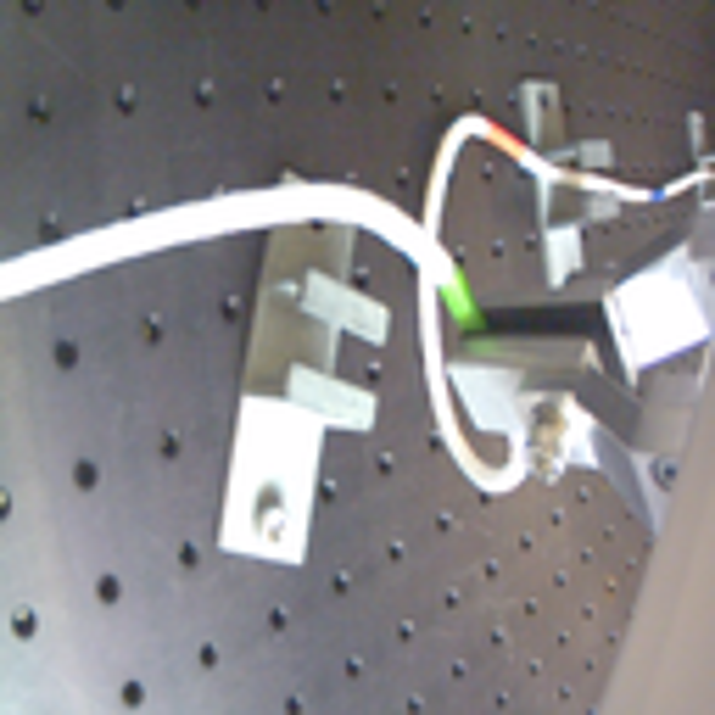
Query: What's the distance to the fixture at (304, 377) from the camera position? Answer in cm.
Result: 15.3 cm
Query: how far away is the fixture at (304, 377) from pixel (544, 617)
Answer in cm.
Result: 17.5 cm
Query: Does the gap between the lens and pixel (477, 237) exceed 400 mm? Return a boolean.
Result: false
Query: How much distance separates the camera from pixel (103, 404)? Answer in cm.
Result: 14.8 cm
